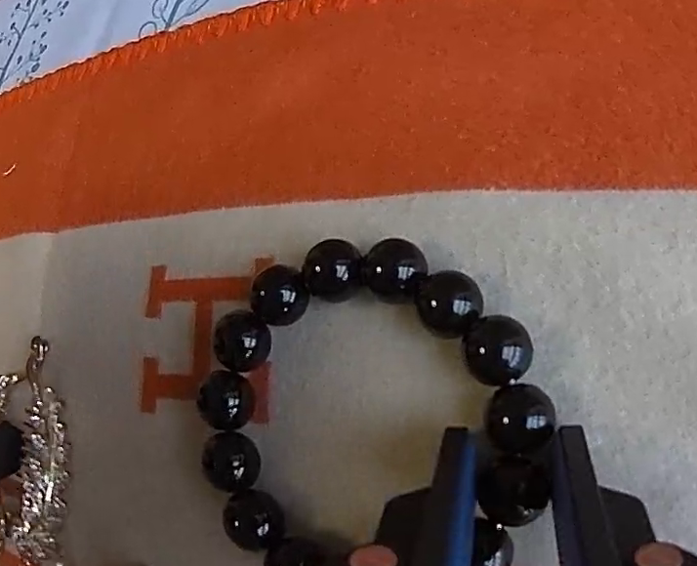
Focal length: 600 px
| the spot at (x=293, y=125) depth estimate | 172 mm |
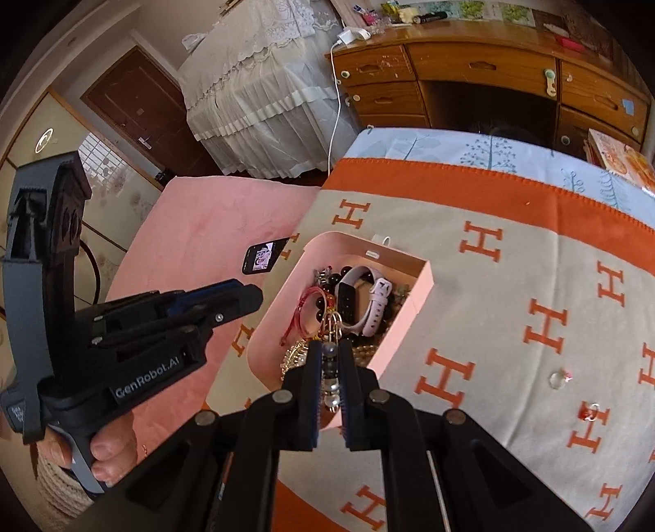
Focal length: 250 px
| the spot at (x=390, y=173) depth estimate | 330 mm |
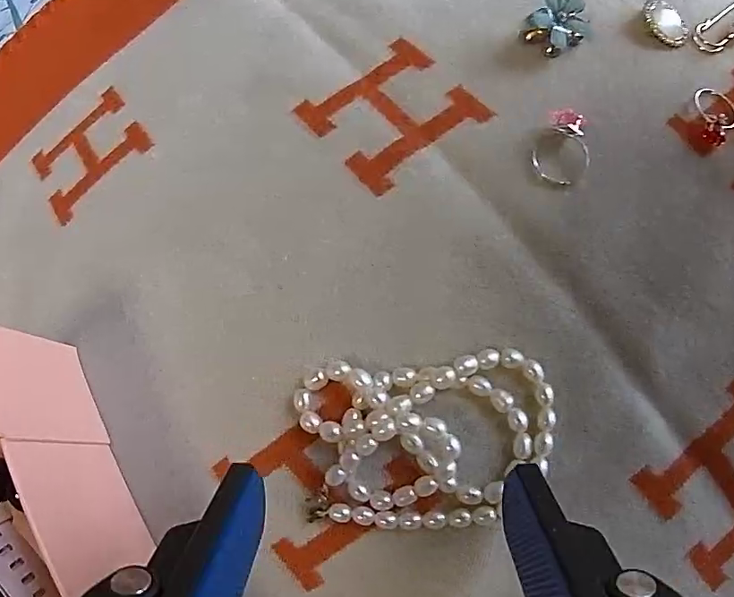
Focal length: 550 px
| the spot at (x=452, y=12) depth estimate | 172 mm |
